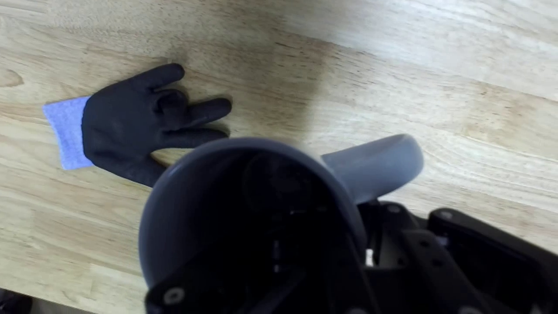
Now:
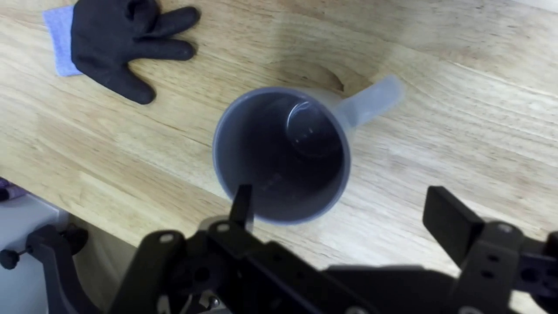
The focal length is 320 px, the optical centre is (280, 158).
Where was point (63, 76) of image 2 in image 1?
[70, 169]
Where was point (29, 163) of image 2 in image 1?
[21, 263]
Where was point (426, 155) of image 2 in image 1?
hidden
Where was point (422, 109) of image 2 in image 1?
[443, 174]
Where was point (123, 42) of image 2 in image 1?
[150, 135]
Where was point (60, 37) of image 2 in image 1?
[66, 130]
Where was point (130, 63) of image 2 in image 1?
[153, 152]
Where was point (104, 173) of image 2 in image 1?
[122, 262]
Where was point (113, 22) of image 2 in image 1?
[138, 116]
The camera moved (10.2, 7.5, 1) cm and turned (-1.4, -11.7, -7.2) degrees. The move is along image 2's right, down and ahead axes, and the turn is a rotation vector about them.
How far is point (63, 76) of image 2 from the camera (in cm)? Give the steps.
Match in image 1: (70, 169)
Lens distortion: small
Corrected for the turn = (70, 169) rotated by (1.4, 11.7, 7.2) degrees = (154, 141)
Disparity in x = 154 − 63 = 91 px
Pixels from centre = 154 − 280 = -126 px
Depth = (focal length × move right − pixels from centre × move ahead) / disparity = (320 × 10.2 − (-126) × 1) / 91 = (3264 − (-126)) / 91 = 3390 / 91 = 37.3 cm
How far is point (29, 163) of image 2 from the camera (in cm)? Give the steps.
Match in image 1: (21, 263)
Lens distortion: small
Corrected for the turn = (21, 263) rotated by (1.4, 11.7, 7.2) degrees = (107, 217)
Disparity in x = 107 − 29 = 78 px
Pixels from centre = 107 − 280 = -173 px
Depth = (focal length × move right − pixels from centre × move ahead) / disparity = (320 × 10.2 − (-173) × 1) / 78 = (3264 − (-173)) / 78 = 3437 / 78 = 44.1 cm
